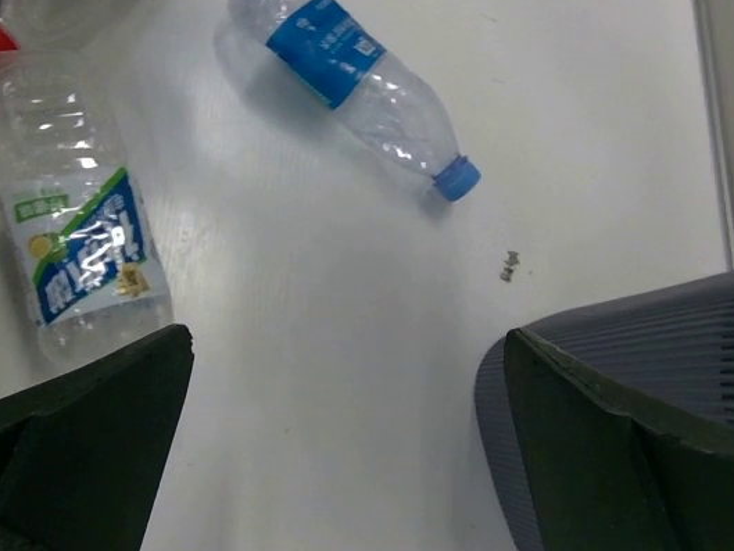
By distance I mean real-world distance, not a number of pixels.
The vector from pixel (9, 319) to pixel (364, 351) has a length of 21.6 centimetres.
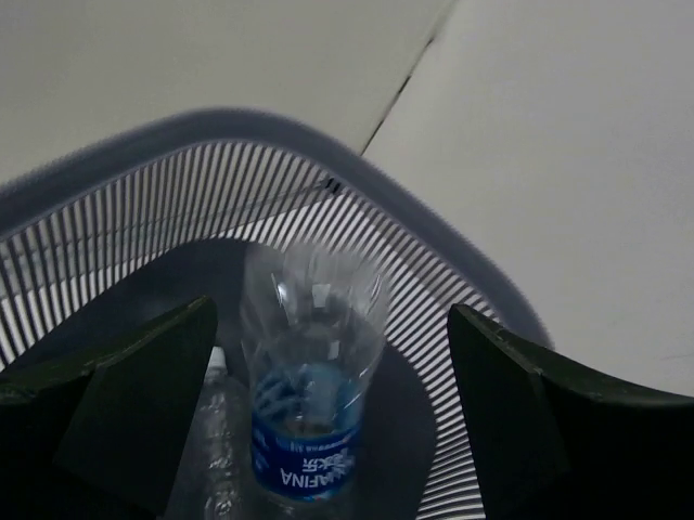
The vector from pixel (596, 296) to pixel (468, 47) has a length of 35.0 centimetres.
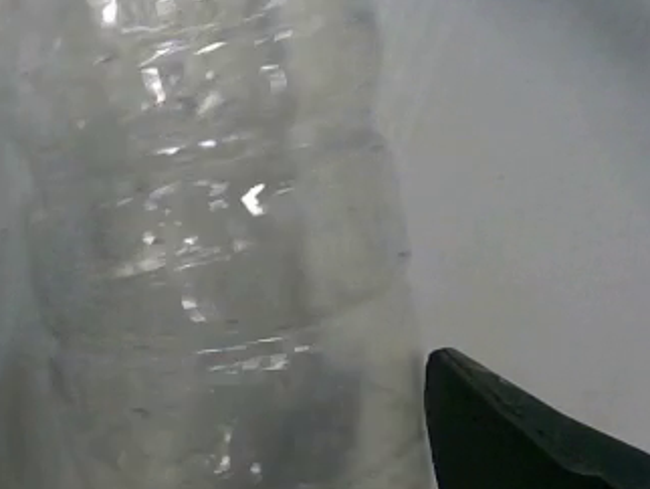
The vector from pixel (544, 312) to pixel (529, 409) has a length of 8.5 centimetres.
